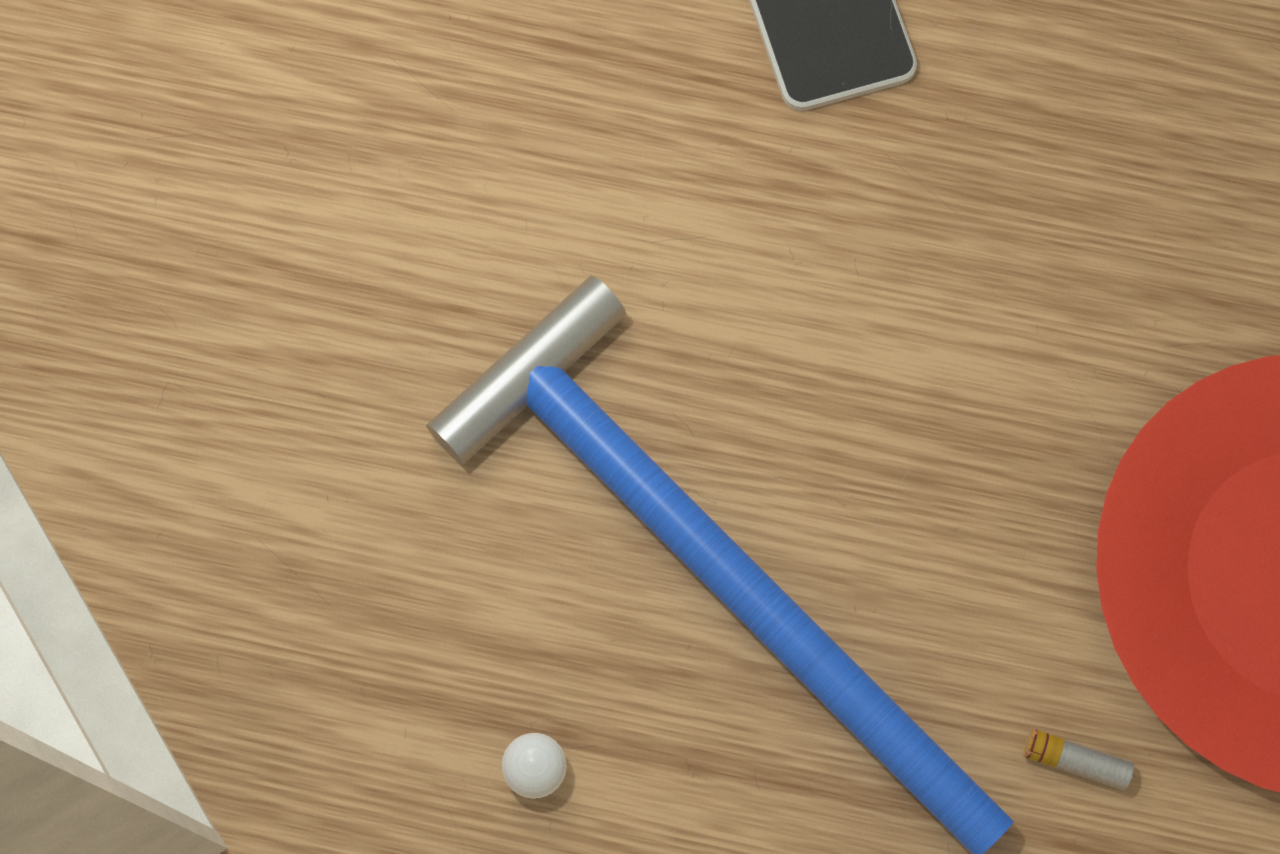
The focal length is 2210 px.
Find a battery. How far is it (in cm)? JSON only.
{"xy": [1079, 759], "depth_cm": 103.9}
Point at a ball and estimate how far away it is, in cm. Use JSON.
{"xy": [534, 765], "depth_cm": 101.8}
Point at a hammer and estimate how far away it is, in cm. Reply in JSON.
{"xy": [705, 548], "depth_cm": 105.1}
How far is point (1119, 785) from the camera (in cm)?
103.9
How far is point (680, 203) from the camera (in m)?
1.123
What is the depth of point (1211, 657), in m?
1.061
